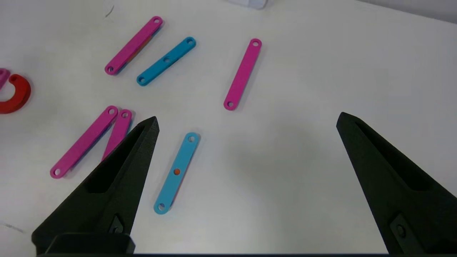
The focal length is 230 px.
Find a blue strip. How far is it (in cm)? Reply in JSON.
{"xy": [157, 68], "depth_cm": 37.1}
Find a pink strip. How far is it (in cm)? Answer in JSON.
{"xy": [246, 66], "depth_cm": 36.4}
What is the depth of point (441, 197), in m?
0.075
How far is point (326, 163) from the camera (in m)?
0.333
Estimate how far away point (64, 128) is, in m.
0.355
